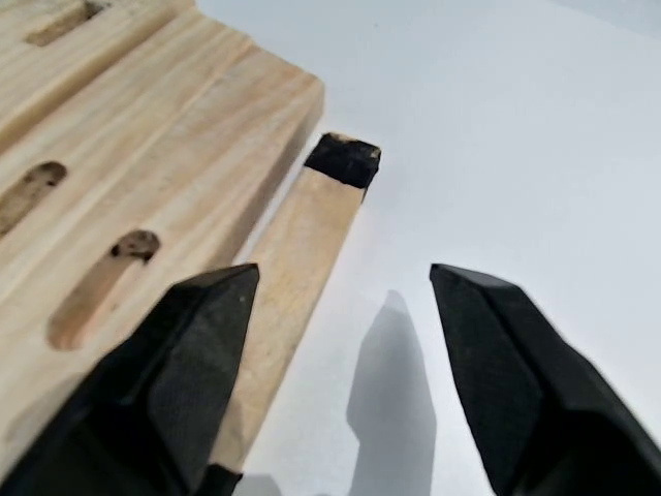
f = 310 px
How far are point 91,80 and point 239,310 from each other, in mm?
Approximately 116mm
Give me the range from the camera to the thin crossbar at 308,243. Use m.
Approximately 0.114m
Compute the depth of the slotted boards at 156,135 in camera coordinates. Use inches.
Approximately 4.6in
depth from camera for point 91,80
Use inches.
Approximately 4.8in
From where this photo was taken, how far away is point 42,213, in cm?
Approximately 9.5cm
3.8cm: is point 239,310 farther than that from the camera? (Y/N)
Y
